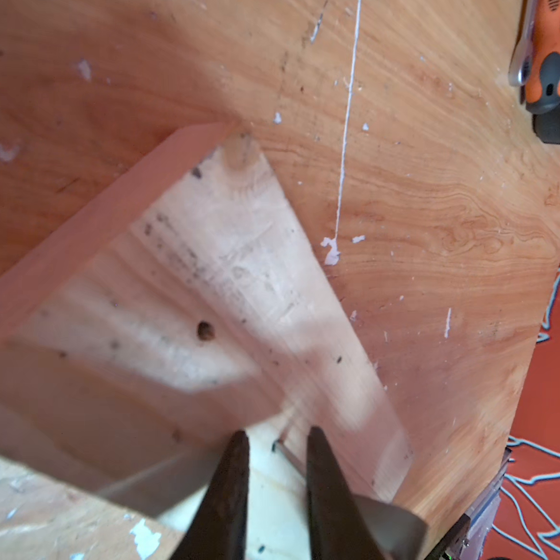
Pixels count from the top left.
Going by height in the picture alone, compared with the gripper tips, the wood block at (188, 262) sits higher.
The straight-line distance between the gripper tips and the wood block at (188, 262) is 5.8 centimeters.
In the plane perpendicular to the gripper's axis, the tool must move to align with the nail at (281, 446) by 0.2 centimeters right and 1.1 centimeters down.
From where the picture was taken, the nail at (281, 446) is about 10.6 centimeters away.
